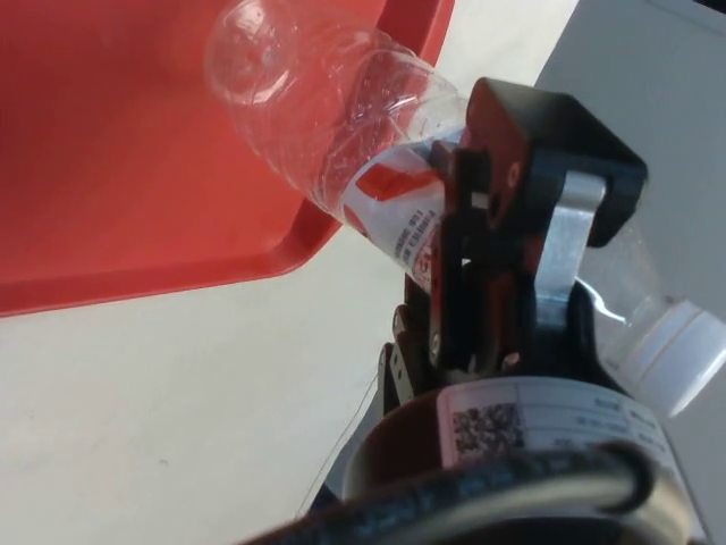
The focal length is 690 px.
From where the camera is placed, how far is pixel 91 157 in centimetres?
29.1

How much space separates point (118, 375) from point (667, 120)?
2.982 feet

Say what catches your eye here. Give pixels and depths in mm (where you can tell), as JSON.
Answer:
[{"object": "red-and-white label", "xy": [398, 217]}, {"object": "tray", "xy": [137, 172], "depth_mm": 312}, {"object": "cap", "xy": [681, 351]}]

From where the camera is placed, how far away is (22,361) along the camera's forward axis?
0.336 metres

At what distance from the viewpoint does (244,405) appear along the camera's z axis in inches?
20.47

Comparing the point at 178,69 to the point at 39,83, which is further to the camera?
the point at 178,69

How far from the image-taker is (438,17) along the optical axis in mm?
373

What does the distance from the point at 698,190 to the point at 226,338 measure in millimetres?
825

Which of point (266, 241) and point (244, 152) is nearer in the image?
point (244, 152)

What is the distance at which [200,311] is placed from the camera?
0.412 meters

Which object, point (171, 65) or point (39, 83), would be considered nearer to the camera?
point (39, 83)

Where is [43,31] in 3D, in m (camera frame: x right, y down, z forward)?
(-0.115, -0.091, 0.249)

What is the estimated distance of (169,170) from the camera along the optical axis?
32.5 cm

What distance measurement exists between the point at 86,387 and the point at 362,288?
22.6cm

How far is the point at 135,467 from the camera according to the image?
18.32 inches

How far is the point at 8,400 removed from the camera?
345mm

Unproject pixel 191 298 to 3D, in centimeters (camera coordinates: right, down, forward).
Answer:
(-10.0, 0.8, 39.8)

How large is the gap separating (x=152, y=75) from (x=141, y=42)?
0.015 metres
